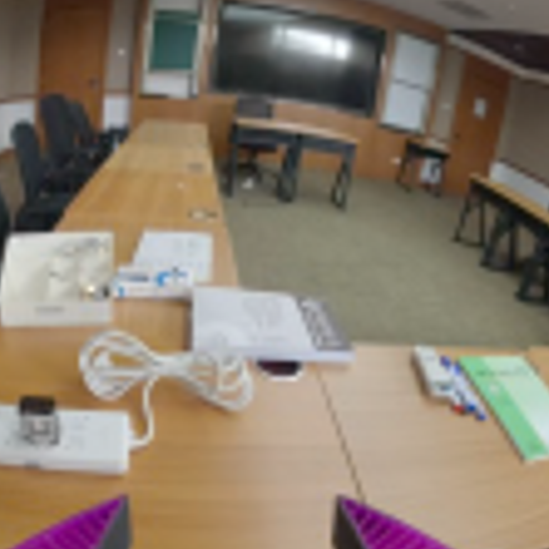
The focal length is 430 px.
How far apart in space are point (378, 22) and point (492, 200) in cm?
314.7

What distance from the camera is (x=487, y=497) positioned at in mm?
514

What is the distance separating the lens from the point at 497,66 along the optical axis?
569.5 cm

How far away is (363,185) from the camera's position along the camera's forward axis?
5757 mm

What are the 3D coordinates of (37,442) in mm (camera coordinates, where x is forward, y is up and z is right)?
(435, -195, -285)

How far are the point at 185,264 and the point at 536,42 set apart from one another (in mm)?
5225

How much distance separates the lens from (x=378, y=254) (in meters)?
3.459

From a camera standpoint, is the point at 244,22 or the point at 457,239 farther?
the point at 244,22

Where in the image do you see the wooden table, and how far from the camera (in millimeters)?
(229, 482), 484 millimeters

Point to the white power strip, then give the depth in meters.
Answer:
[22,432], 0.445 meters

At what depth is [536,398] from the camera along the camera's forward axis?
742mm

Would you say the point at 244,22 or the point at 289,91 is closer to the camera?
the point at 244,22

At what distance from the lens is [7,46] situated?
4063 mm

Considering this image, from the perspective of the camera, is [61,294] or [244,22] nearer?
[61,294]

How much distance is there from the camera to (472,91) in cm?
584.5

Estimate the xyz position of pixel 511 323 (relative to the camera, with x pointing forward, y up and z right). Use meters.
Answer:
(2.856, -0.301, 1.771)

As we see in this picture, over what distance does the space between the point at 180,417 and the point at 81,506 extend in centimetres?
19.6

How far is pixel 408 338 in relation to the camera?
93.39 inches

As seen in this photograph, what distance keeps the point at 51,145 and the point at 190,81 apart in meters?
3.252
